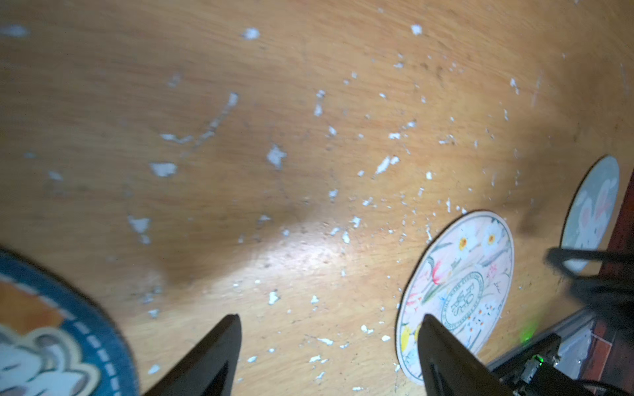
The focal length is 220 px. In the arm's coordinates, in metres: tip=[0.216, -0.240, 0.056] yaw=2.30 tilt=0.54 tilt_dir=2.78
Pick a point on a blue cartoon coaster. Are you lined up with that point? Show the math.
Blue cartoon coaster: at (64, 353)
Going straight down, the gripper lands at: (284, 271)
Gap right in the image ≈ -0.098 m
Gap up in the image ≈ -0.010 m
Image right, in the arm's axes = (cos(yaw), sin(yaw)) = (cos(2.30), sin(2.30)) = (-0.666, 0.746)
Image up, in the arm's axes = (-sin(yaw), cos(yaw)) = (-0.746, -0.666)
Move = gap right · image right + gap up · image up = -0.098 · (-0.666, 0.746) + (-0.010) · (-0.746, -0.666) = (0.073, -0.066) m
Target = tip + move = (0.216, -0.240) + (0.073, -0.066) = (0.289, -0.306) m
Distance to move = √(0.073² + (-0.066)²) = 0.098 m
Lined up (within 0.02 m)? 0.098 ≥ 0.02, so no
